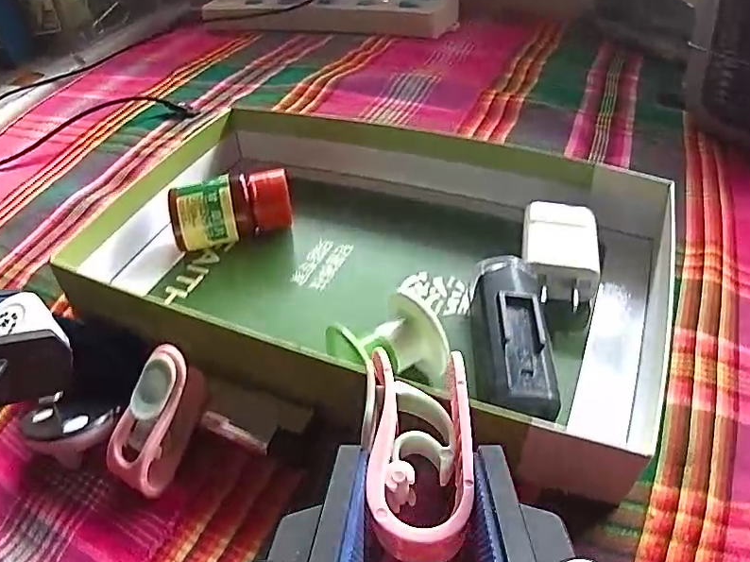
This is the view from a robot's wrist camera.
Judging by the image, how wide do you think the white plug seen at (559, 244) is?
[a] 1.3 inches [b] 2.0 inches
a
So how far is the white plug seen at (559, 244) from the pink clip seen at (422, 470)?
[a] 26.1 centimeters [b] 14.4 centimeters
b
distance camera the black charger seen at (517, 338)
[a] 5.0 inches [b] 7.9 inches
b
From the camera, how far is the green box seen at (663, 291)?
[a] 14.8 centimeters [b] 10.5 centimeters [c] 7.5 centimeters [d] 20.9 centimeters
d
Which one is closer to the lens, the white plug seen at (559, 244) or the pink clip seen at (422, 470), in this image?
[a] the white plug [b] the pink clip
b
